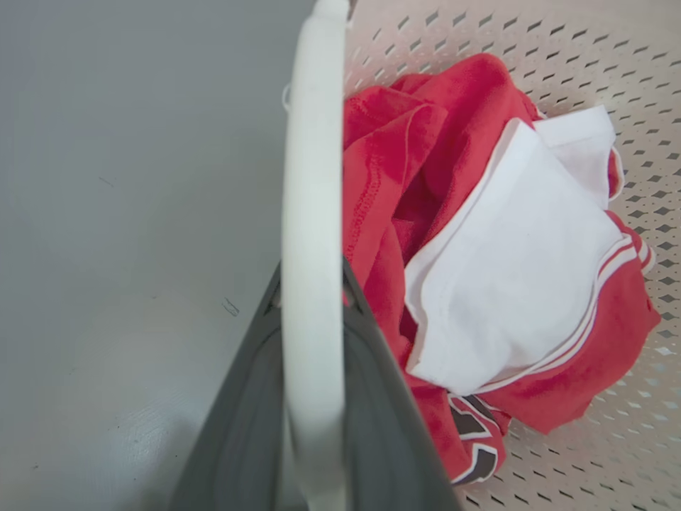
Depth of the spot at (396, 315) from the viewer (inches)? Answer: Maybe 5.0 in.
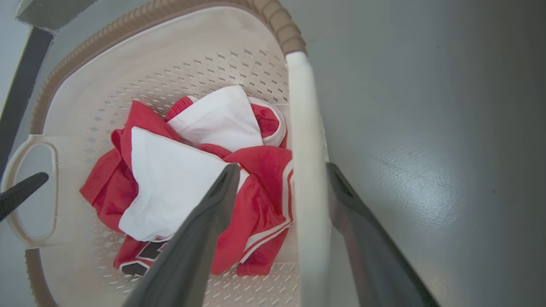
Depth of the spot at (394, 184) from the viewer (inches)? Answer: Maybe 7.3 in.
